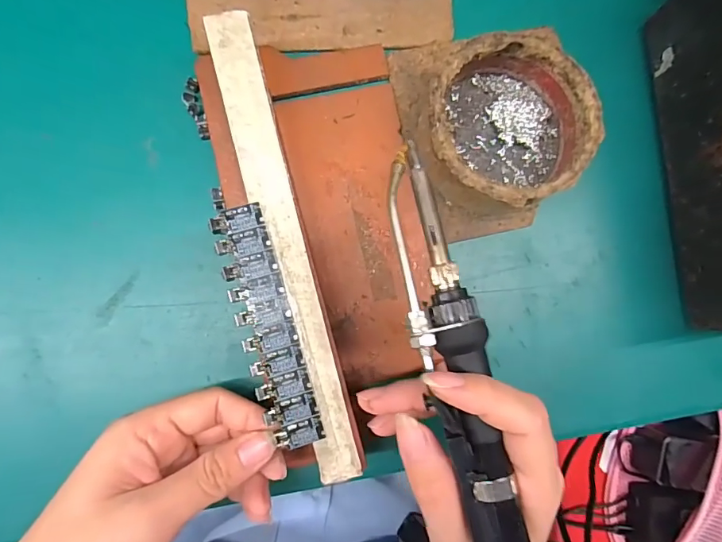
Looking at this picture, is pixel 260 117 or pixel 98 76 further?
pixel 98 76

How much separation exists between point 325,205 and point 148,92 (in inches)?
4.47

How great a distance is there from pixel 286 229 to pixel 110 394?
12.7cm

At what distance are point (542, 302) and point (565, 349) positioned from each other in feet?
0.10

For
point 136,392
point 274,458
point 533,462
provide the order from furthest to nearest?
point 136,392 → point 274,458 → point 533,462

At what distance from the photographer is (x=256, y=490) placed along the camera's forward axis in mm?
203

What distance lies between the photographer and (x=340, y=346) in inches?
9.28

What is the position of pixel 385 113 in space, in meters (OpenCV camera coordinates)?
(0.014, -0.086, 0.245)

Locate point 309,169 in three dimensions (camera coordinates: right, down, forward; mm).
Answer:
(-27, -54, 241)

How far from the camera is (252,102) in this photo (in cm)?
21.0

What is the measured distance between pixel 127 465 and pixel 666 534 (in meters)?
0.53

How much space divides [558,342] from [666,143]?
4.98 inches

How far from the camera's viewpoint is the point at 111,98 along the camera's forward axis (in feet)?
0.81

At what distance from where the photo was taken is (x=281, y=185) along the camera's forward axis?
0.686ft

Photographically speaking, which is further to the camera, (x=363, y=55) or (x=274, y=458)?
(x=363, y=55)

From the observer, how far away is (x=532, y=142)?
0.801 feet

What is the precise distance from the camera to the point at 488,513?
6.71 inches

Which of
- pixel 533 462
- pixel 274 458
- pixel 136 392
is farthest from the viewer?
pixel 136 392

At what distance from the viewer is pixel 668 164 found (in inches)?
9.70

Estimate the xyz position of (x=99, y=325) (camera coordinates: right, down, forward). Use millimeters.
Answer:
(-135, 28, 239)

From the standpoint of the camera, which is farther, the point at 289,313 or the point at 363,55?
the point at 363,55

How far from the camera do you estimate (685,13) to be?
0.22 m

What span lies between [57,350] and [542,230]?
26.6cm
